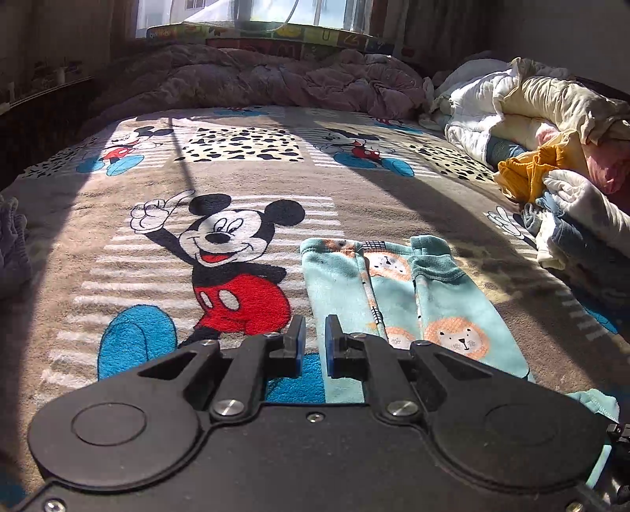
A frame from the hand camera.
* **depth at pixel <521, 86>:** 64.6 centimeters
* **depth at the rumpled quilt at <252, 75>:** 110.9 centimeters
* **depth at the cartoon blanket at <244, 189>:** 43.8 centimeters
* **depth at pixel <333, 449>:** 4.9 centimeters
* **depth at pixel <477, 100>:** 83.8 centimeters
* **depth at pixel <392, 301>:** 27.0 centimeters
